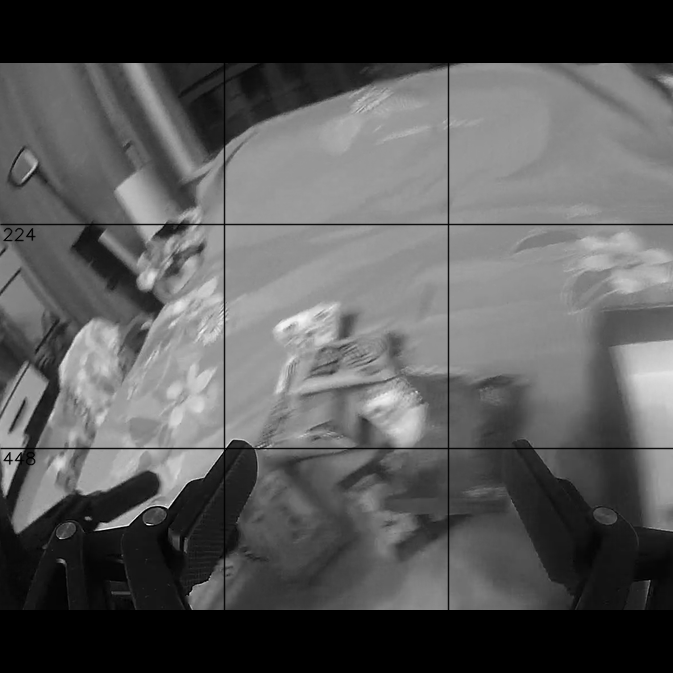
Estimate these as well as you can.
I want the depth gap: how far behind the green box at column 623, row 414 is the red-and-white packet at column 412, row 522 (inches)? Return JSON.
{"answer_in": 2.5}
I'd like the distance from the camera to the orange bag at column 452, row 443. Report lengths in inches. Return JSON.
{"answer_in": 6.9}
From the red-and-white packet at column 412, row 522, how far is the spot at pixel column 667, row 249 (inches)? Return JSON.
{"answer_in": 15.2}
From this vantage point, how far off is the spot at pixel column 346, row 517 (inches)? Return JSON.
{"answer_in": 8.7}
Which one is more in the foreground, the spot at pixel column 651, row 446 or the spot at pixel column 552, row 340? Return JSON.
{"answer": "spot at pixel column 651, row 446"}
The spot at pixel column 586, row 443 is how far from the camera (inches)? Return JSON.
{"answer_in": 7.2}
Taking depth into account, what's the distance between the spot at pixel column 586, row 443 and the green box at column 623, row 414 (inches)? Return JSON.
{"answer_in": 2.6}
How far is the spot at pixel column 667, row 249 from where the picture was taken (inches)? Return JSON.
{"answer_in": 9.7}
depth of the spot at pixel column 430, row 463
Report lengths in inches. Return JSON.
{"answer_in": 7.0}
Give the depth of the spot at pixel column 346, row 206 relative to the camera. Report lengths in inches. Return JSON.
{"answer_in": 21.4}
